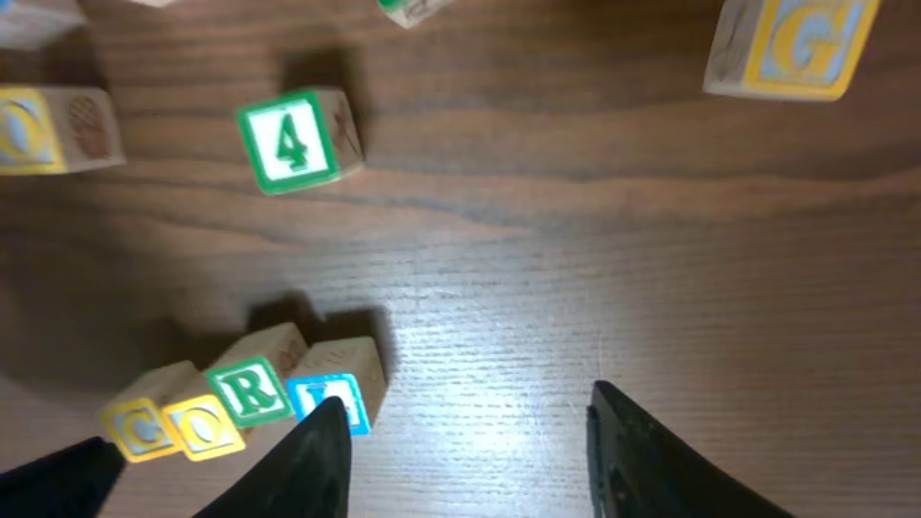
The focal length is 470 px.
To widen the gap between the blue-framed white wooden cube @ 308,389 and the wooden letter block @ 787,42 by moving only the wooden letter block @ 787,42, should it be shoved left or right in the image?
right
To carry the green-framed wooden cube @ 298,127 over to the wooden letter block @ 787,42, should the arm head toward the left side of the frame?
no
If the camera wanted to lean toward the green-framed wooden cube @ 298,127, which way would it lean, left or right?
left
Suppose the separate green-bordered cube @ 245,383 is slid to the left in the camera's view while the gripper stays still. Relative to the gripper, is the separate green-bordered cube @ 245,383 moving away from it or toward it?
away from it
